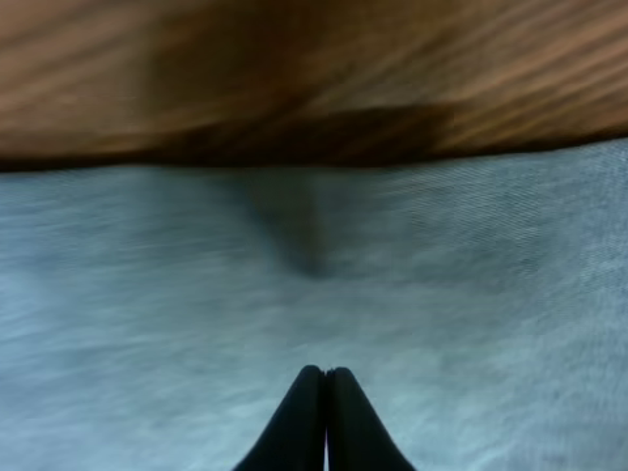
For the surface at column 288, row 84 versus the surface at column 504, row 346, closer to the camera is the surface at column 288, row 84.
Taking depth into account, the surface at column 213, row 344 and the surface at column 66, row 123 are 7.8 cm apart.
Taking the surface at column 332, row 81 as the reference, the surface at column 213, row 344 is farther away by 4.9 cm.
The surface at column 419, row 192 is at a depth of 10.6 cm.
The surface at column 504, row 346 and the surface at column 332, row 81 sit about 10.6 cm from each other.
